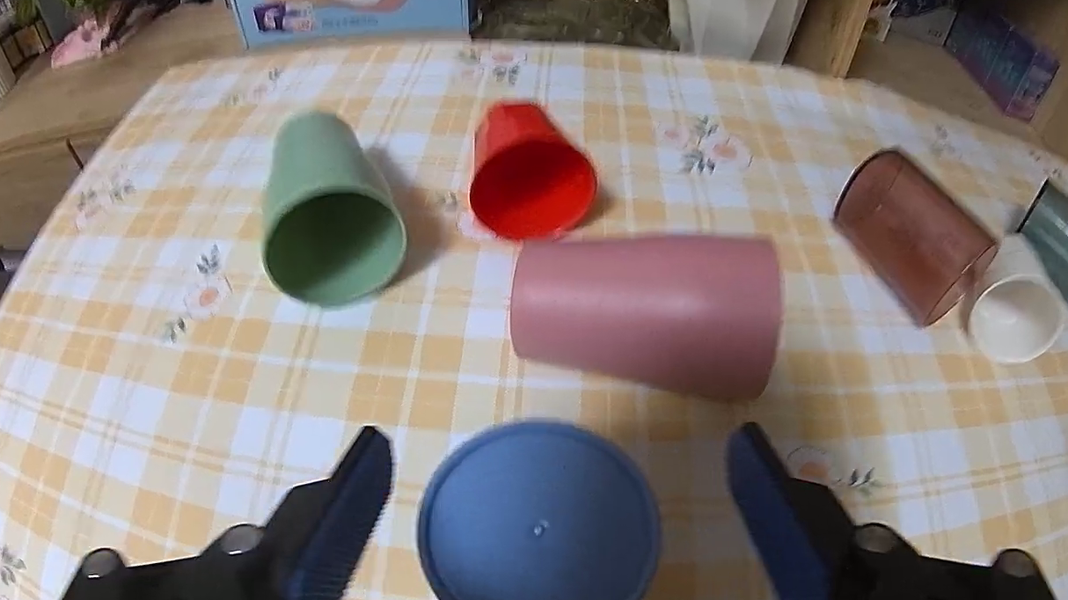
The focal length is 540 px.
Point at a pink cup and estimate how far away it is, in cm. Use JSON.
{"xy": [665, 310], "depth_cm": 19.9}
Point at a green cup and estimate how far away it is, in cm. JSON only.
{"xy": [332, 228], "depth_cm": 28.0}
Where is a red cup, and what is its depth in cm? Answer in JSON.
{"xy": [533, 184], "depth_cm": 30.7}
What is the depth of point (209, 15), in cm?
58.4
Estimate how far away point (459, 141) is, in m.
0.349
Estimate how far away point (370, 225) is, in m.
0.278
